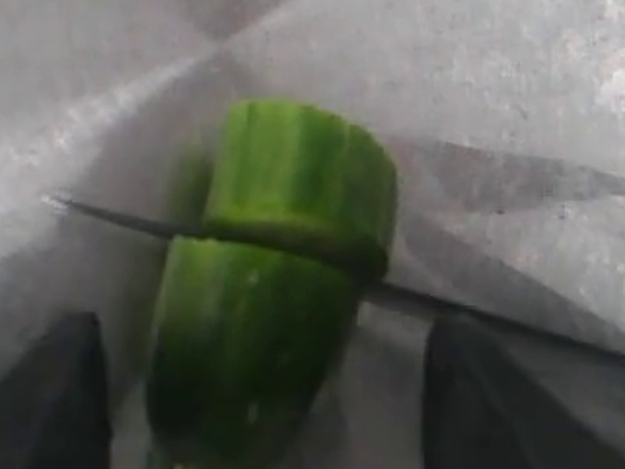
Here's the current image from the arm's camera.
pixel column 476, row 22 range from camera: 15 cm
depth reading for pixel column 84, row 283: 12 cm
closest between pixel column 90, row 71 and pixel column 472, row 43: pixel column 90, row 71
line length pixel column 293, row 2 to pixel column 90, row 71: 3 cm
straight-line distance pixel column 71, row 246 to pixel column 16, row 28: 3 cm
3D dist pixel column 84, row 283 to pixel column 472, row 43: 7 cm
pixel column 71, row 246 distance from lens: 12 cm
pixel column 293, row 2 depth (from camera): 14 cm
